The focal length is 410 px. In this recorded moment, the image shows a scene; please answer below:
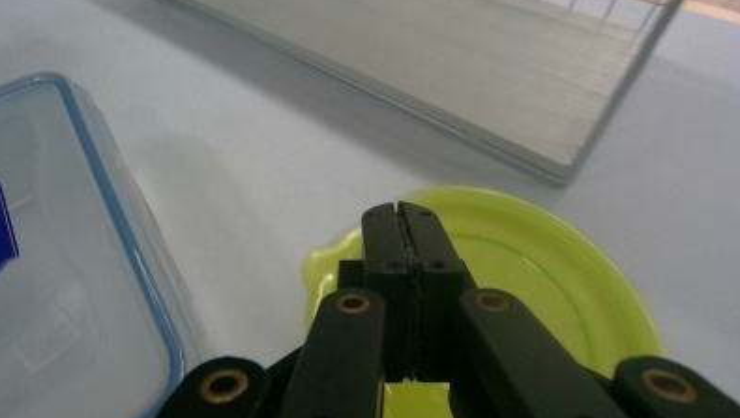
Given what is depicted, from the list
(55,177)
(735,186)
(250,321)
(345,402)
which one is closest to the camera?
(345,402)

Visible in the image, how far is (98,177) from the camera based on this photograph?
15.9 cm

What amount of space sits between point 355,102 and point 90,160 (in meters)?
0.163

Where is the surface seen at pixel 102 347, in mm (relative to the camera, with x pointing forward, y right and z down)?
(123, -83, 43)

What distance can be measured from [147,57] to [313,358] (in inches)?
13.42

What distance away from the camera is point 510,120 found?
242 millimetres

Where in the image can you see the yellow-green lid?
(544, 270)

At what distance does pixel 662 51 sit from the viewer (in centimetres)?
29.9

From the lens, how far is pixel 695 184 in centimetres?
23.1

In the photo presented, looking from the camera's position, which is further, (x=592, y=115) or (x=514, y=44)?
(x=514, y=44)

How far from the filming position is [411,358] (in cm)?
7.9

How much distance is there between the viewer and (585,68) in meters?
0.268

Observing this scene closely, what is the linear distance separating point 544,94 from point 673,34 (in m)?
0.145

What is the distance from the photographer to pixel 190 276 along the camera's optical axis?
20.8 centimetres

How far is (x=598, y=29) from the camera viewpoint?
0.965 feet

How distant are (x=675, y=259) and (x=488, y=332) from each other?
195 mm

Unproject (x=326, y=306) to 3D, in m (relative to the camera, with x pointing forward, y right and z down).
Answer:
(0.070, -0.007, 0.017)

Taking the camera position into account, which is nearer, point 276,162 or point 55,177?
point 55,177
